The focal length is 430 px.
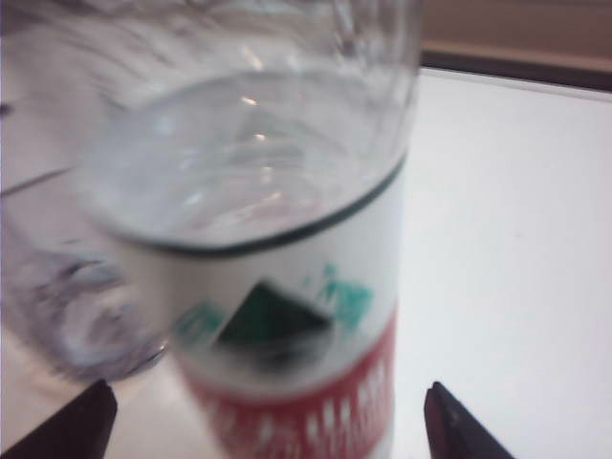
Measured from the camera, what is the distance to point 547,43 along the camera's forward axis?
0.441 m

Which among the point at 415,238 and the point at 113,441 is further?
the point at 415,238

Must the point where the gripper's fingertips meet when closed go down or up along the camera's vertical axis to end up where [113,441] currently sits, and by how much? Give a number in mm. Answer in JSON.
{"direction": "down", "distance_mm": 46}

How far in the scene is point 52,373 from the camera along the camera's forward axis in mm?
194

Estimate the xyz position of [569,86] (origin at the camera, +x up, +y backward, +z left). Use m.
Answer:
(0.125, -0.387, -0.228)

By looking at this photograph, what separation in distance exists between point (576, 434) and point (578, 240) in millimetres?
114

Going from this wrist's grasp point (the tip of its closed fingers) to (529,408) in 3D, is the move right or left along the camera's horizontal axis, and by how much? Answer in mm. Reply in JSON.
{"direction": "right", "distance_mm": 93}

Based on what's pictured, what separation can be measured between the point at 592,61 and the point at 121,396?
0.489 m

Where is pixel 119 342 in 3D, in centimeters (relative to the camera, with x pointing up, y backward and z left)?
(-5.0, -19.2, 8.5)

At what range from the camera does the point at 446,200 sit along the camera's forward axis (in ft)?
0.894

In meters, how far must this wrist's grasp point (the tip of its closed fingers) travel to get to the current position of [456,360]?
0.117

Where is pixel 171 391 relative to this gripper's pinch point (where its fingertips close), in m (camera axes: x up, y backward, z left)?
(-0.032, -0.089, 0.050)

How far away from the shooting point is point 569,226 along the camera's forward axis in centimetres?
24.7

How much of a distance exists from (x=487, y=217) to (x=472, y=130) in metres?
0.107

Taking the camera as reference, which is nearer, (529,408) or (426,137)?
(529,408)

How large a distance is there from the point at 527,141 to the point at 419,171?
91mm

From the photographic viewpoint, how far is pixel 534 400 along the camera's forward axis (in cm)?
17.2

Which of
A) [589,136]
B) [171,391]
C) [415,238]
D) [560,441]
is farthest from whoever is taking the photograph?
[589,136]

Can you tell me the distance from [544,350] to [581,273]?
56mm

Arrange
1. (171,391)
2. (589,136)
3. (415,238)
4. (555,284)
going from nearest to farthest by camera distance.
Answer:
(171,391)
(555,284)
(415,238)
(589,136)

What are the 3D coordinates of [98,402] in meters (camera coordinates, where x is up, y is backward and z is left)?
(-0.035, -0.087, 0.043)

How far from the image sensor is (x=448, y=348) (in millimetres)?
192

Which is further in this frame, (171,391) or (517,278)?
(517,278)

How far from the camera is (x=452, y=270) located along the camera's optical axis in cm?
22.7

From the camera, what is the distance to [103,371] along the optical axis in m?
0.187

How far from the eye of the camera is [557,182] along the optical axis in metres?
0.280

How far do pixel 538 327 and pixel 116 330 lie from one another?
0.626 feet
